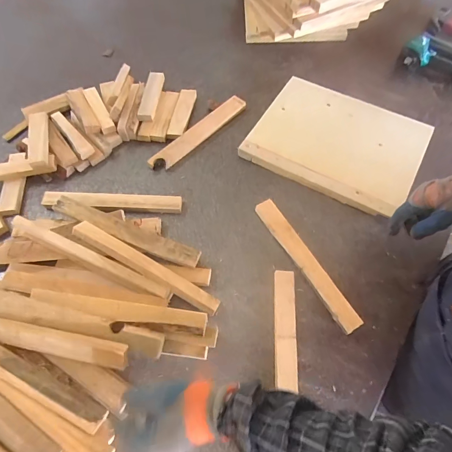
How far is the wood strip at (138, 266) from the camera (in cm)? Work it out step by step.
Opposite edges: (76, 225), (217, 308)
Actual size ≈ 28.9 cm
Size in pixels = √((217 − 76)² + (308 − 225)²) = 164 px
Focal length ≈ 320 px
Distance = focal length × actual size ÷ size in pixels = 320 × 28.9 ÷ 164 = 56.4 cm
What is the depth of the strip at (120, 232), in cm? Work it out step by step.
Opposite edges: (55, 204), (197, 262)
Actual size ≈ 28.5 cm
Size in pixels = √((197 − 55)² + (262 − 204)²) = 153 px
Distance = focal length × actual size ÷ size in pixels = 320 × 28.5 ÷ 153 = 59.6 cm
